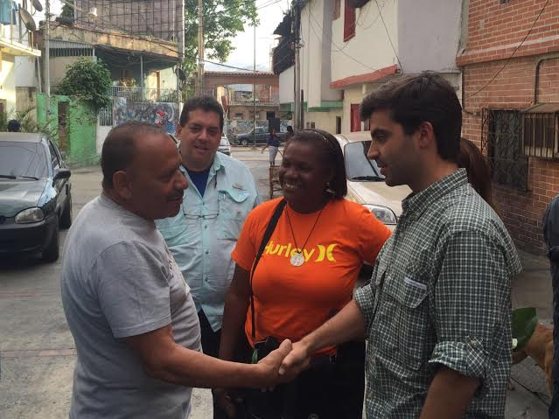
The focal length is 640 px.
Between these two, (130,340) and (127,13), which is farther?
(127,13)

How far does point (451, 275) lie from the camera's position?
157 centimetres

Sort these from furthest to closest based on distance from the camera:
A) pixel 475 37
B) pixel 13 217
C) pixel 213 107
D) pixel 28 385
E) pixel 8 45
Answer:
1. pixel 8 45
2. pixel 475 37
3. pixel 13 217
4. pixel 28 385
5. pixel 213 107

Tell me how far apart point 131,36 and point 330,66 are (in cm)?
1462

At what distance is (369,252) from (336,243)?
0.51ft

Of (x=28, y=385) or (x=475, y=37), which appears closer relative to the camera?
(x=28, y=385)

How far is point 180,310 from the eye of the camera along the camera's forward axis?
2.13 meters

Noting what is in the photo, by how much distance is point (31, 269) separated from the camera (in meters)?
8.23

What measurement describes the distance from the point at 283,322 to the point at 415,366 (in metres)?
0.98

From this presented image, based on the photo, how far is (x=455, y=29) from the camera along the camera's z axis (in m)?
10.8

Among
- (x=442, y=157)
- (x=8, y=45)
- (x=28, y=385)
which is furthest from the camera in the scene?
(x=8, y=45)

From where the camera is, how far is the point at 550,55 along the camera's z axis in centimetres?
789

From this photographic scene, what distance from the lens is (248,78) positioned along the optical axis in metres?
46.2

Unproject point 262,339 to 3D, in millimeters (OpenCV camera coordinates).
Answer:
(-71, 553, 2705)

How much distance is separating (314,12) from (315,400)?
63.3ft

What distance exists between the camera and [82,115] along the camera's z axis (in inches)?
966

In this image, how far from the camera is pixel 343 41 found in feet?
54.4

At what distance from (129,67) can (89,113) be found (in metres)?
7.85

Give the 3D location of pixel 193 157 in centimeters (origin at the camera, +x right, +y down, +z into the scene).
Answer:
(-45, -27, 331)

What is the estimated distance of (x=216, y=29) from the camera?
154 feet

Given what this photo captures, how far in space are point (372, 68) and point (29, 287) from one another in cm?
845

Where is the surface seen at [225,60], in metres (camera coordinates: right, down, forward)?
(-4.11, -11.26, 48.28)

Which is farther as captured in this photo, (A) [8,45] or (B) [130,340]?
(A) [8,45]
